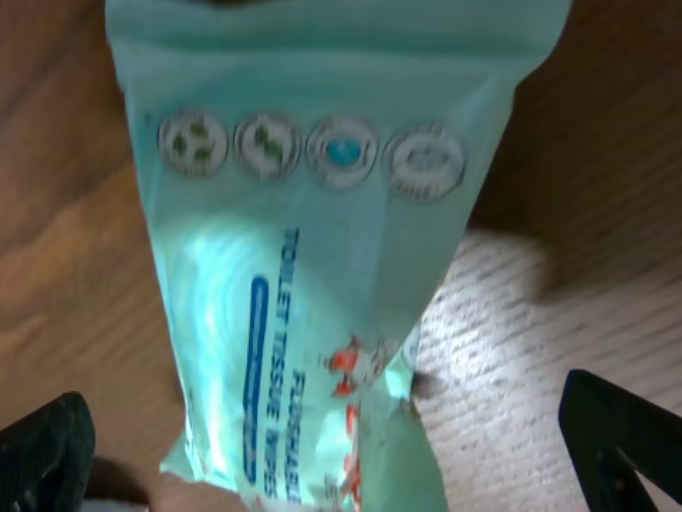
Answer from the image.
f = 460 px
Query: What planar nudge makes the fingers point straight at the pale green toilet tissue pack at pixel column 317, row 107 (metres)? Round it.
Result: right 0.00, up 0.06
